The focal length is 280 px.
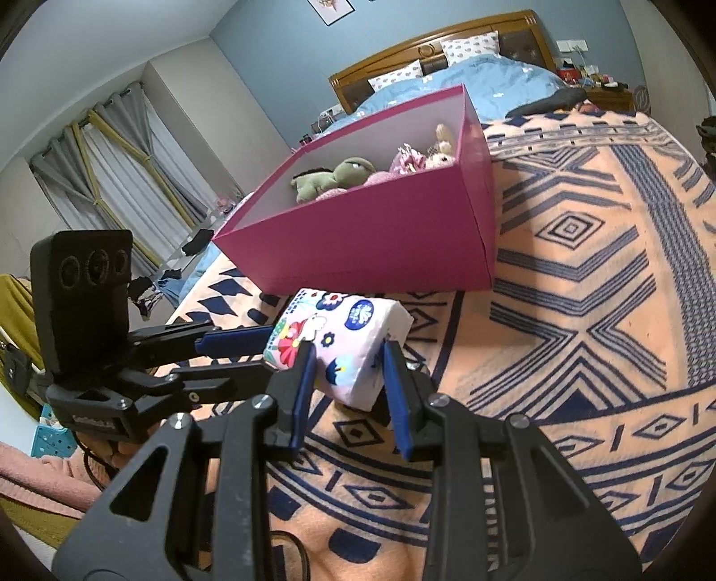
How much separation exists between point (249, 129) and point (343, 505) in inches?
113.19

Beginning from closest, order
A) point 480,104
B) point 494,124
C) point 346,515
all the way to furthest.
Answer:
point 346,515 → point 494,124 → point 480,104

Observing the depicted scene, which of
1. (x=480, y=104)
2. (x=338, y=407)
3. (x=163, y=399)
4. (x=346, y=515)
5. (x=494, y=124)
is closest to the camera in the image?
(x=163, y=399)

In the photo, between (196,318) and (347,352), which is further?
(196,318)

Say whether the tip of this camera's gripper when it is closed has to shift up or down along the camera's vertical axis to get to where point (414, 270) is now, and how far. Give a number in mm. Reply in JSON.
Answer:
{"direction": "up", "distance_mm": 44}

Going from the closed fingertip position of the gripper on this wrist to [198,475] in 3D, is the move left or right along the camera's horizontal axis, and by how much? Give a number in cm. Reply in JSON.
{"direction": "left", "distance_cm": 4.2}

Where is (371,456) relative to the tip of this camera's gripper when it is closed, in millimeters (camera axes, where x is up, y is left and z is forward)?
(-75, -15, 18)

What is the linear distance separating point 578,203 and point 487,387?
0.622ft

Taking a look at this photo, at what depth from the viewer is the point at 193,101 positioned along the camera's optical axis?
1.811 m

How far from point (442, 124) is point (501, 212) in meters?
0.152

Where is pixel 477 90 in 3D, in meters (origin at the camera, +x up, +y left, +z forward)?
(0.941, -0.646, 1.010)

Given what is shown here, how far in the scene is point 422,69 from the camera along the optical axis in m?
1.433

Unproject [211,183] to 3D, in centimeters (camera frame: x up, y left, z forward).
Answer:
(95.9, 132.8, 235.2)

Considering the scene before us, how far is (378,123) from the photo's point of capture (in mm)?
334

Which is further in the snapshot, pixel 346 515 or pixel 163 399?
pixel 346 515

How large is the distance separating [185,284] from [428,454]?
4.058ft

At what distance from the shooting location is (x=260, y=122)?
7.839 feet

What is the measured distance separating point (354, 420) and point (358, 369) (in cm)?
8.6

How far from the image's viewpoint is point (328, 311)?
137mm

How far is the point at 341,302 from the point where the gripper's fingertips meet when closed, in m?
0.027

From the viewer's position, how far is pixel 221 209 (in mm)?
2402

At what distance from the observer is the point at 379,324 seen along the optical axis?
0.383 feet

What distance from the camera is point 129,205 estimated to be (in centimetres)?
180.3

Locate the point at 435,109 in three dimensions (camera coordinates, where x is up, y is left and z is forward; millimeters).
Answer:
(215, -112, 285)

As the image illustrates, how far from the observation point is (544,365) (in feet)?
0.416

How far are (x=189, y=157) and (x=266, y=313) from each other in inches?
104.09

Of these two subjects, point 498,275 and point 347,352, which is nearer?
point 347,352
